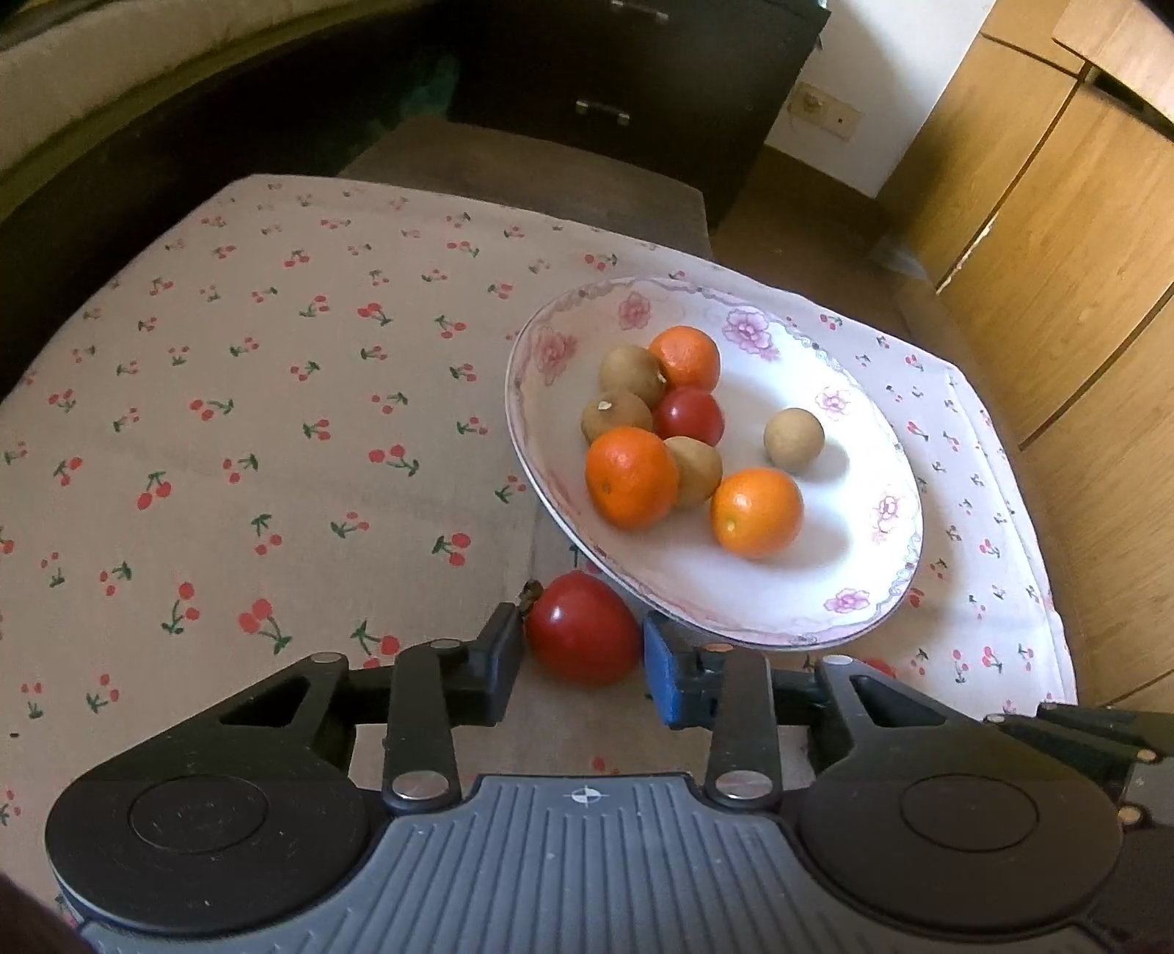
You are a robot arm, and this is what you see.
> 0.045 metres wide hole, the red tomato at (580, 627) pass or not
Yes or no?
Yes
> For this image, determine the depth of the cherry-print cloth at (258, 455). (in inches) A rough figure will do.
7
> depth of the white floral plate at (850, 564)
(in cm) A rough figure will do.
21
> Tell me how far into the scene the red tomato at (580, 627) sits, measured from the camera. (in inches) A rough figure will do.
6
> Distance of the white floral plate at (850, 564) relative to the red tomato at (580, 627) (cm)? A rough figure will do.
13
